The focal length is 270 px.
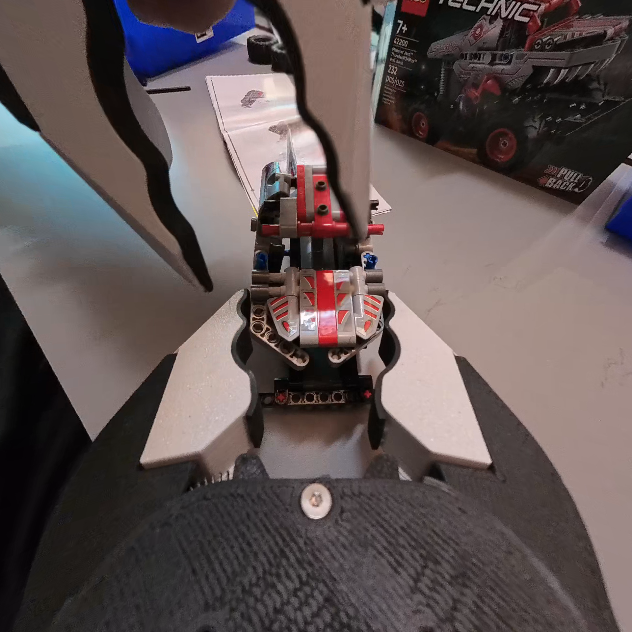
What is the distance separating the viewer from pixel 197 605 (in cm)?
3.8

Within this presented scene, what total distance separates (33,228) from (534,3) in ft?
1.527

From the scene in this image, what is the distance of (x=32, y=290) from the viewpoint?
199 millimetres

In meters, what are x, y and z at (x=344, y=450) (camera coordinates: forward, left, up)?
(0.151, -0.016, -0.076)

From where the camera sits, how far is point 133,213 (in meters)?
0.086

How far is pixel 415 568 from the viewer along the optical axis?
0.137 ft

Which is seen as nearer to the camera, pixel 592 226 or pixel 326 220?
pixel 326 220

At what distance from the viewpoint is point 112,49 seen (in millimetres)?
72

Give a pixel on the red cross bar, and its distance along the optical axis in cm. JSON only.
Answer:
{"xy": [321, 230], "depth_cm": 12.0}

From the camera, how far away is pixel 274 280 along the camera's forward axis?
0.413 ft

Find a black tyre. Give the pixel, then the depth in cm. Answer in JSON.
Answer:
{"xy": [261, 47], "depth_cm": 44.5}

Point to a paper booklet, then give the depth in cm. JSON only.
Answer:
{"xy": [253, 113], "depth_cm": 35.5}

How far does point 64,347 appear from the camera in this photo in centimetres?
17.7

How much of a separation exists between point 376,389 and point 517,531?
0.129 feet

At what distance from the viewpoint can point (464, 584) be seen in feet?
0.133

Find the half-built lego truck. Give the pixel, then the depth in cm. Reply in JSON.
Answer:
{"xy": [318, 290], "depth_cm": 12.0}

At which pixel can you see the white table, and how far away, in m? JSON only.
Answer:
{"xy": [479, 307], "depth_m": 0.206}

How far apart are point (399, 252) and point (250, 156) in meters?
0.207

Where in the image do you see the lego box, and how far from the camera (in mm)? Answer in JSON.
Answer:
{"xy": [513, 85], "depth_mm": 255}

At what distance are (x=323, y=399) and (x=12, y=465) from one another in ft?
0.702

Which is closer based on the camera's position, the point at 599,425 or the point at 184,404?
the point at 184,404

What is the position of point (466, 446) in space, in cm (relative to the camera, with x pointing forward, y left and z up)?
(6.3, -3.6, -3.1)

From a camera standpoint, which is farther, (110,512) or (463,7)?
(463,7)
